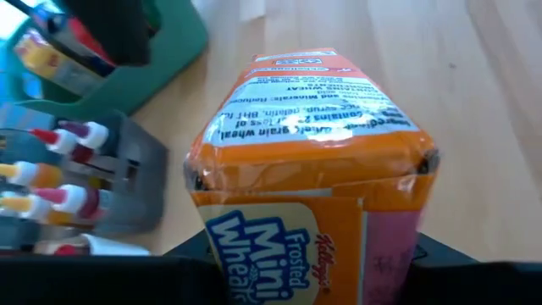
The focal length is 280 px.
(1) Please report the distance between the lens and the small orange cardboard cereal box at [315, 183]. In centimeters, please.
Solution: 4.3 centimeters.
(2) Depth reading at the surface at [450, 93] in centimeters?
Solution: About 27.0 centimeters from the camera.
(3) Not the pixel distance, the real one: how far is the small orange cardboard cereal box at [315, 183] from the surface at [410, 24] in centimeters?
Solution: roughly 34.6 centimeters
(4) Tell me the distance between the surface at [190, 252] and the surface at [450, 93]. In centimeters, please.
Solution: Somewhere around 29.8 centimeters.
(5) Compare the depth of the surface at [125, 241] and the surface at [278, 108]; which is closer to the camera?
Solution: The surface at [278, 108] sits closer.
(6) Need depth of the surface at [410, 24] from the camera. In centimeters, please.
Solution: About 31.3 centimeters from the camera.
